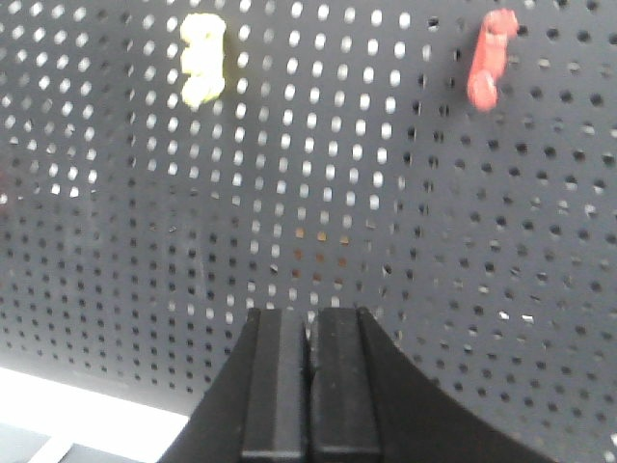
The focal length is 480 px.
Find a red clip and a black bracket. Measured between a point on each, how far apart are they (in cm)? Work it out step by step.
Red clip: at (499, 24), depth ≈ 24.2 cm
Black bracket: at (378, 412), depth ≈ 7.3 cm
Gap across the image ≈ 15.3 cm
Depth gap = 24.2 − 7.3 = 16.9 cm
Straight-line distance = √(gap across the image² + depth gap²) = √(15.3² + 16.9²) = 22.8 cm
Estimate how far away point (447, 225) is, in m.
0.310
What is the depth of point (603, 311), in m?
0.308
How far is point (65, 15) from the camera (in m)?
0.325
